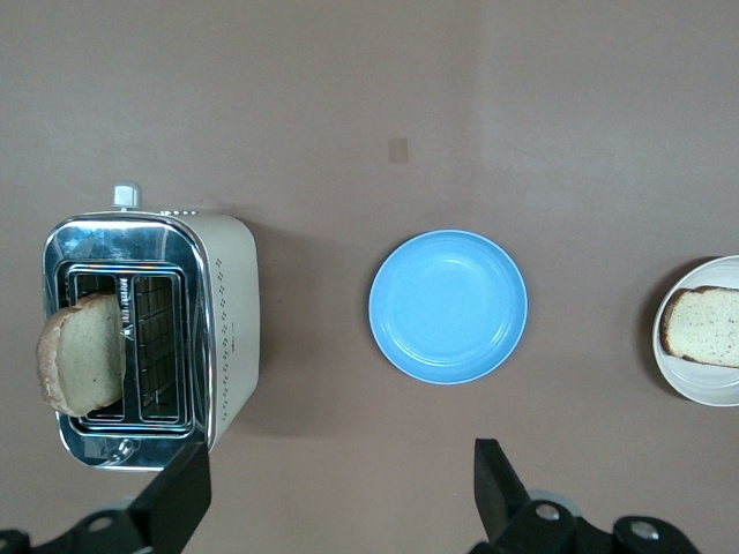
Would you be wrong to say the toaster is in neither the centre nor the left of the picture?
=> yes
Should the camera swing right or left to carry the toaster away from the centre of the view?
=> right
